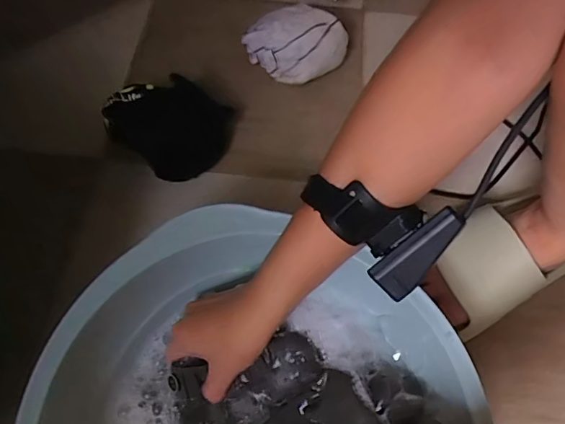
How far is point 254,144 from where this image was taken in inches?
22.43

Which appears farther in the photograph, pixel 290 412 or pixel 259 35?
pixel 259 35

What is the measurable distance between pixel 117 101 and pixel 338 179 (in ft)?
0.990

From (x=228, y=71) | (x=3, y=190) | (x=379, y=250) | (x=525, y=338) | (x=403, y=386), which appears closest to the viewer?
(x=379, y=250)

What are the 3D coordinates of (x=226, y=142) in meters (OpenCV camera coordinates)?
(-0.066, -0.082, 0.563)

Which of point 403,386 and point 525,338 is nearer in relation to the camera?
point 403,386

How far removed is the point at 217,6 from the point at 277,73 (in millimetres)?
160

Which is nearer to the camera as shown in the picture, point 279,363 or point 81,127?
point 279,363

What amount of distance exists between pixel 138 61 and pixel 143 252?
1.044ft

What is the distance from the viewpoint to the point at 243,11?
0.669 meters

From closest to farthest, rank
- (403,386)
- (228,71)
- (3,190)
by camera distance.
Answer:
1. (403,386)
2. (3,190)
3. (228,71)

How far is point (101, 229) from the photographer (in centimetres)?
54.3

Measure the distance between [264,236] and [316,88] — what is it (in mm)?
285

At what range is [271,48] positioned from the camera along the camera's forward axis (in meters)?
0.566

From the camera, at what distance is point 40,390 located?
33.3 centimetres

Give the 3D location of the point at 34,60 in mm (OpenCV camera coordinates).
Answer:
(-318, -194, 611)

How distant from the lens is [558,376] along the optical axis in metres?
0.454

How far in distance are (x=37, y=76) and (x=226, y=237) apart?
1.355 ft

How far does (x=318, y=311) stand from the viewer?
426 mm

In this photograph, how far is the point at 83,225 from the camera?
0.542m

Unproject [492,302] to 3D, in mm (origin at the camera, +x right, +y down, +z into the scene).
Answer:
(195, 84, 442)

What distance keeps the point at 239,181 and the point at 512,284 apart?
0.993ft

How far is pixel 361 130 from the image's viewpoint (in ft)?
0.938
